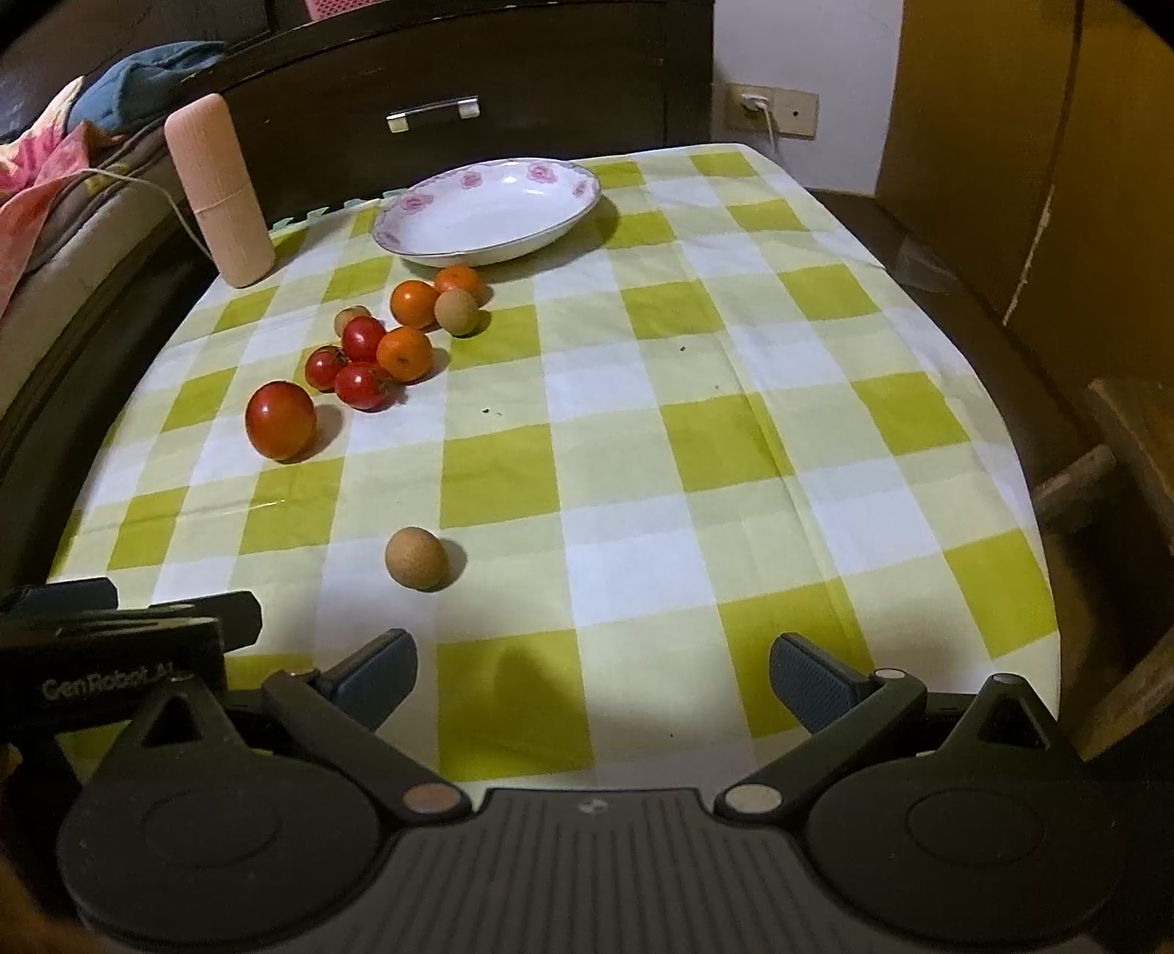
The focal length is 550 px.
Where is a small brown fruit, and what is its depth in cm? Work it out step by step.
Position in the image: (417, 561)
Edge pixels: (409, 527), (422, 590)
Span in pixels = √((422 − 409)² + (590 − 527)²) = 64 px
Actual span ≈ 2.6 cm
Depth = focal length × actual span / span in pixels = 550 × 2.6 / 64 = 22.3 cm
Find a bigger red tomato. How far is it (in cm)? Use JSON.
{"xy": [279, 415], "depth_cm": 24.9}
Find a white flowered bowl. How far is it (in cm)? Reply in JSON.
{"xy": [483, 213], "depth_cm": 40.9}
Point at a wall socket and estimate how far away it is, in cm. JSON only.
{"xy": [797, 111], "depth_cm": 71.8}
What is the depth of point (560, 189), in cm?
40.5
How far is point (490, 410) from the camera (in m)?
0.282
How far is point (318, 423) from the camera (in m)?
0.286
